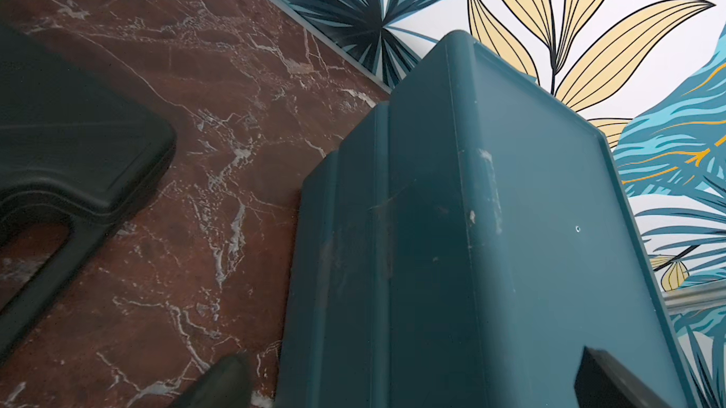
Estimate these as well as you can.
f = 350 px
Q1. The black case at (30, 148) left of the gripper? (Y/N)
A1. Y

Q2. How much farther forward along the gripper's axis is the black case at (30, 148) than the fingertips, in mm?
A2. 111 mm

